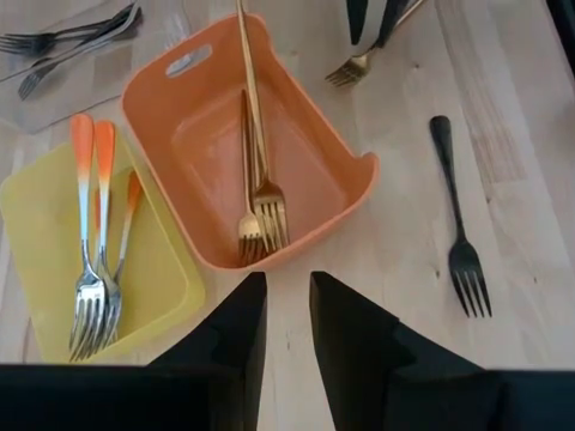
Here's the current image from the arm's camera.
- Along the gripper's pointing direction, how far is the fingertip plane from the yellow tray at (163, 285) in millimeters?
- Depth-wise, along the approach, the yellow tray at (163, 285) lies in front of the fingers by 217 millimetres.
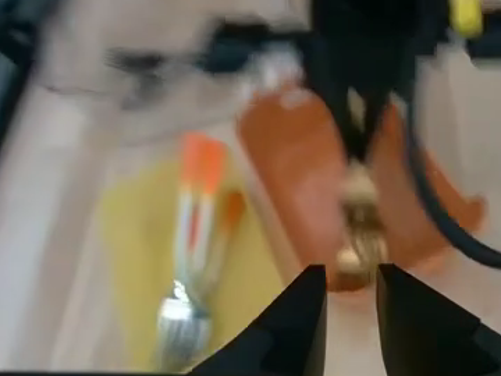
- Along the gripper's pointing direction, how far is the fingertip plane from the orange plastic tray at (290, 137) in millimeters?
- Depth-wise, along the approach, the orange plastic tray lies in front of the fingers by 352 millimetres.
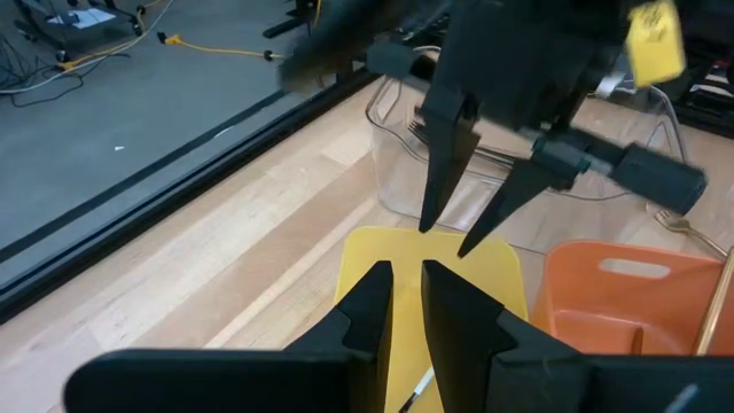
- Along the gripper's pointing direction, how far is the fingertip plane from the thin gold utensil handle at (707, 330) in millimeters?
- Depth-wise, along the approach, the thin gold utensil handle at (707, 330) lies in front of the fingers by 95 millimetres.
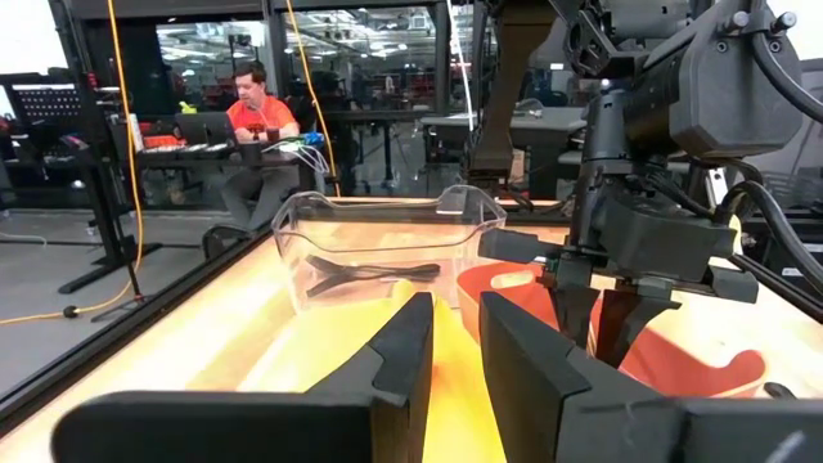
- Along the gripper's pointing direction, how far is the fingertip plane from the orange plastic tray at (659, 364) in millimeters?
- Depth-wise, along the approach, the orange plastic tray at (659, 364) lies in front of the fingers by 178 millimetres.
